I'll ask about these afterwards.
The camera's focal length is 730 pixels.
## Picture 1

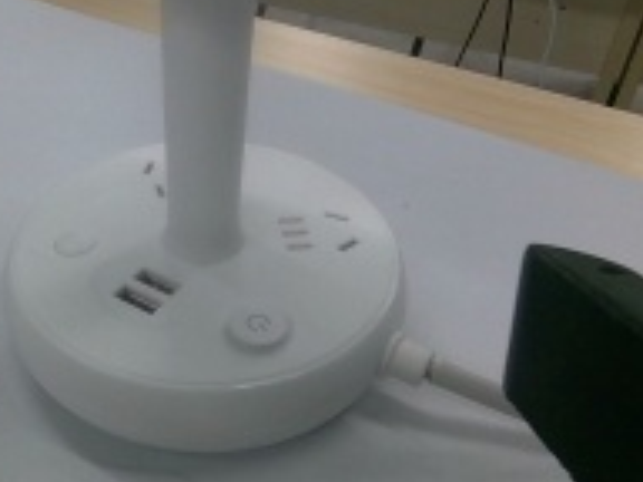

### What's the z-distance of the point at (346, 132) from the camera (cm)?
32.8

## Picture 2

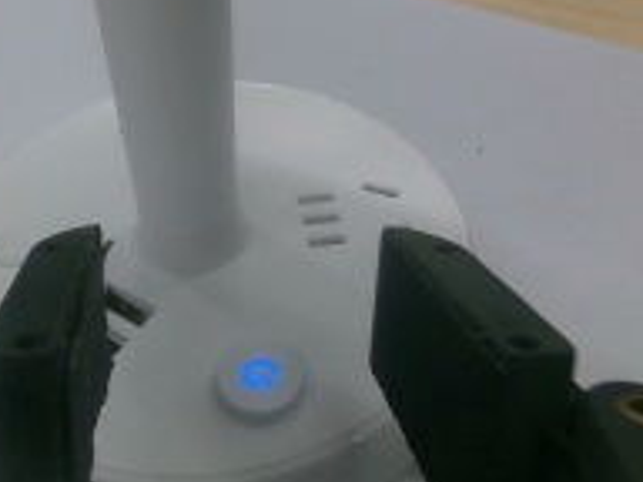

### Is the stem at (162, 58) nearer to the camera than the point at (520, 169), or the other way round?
stem at (162, 58)

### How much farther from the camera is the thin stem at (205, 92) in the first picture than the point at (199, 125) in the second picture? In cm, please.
5.0

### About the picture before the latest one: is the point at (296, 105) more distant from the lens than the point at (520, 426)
Yes.

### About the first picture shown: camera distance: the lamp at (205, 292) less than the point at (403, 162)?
Yes.

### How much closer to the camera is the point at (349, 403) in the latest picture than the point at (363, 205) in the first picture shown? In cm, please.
10.7

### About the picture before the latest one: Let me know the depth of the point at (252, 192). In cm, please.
23.2

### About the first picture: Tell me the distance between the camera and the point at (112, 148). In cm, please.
29.9

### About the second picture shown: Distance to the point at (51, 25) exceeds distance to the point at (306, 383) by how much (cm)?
13.8

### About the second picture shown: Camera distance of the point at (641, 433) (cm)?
6.8

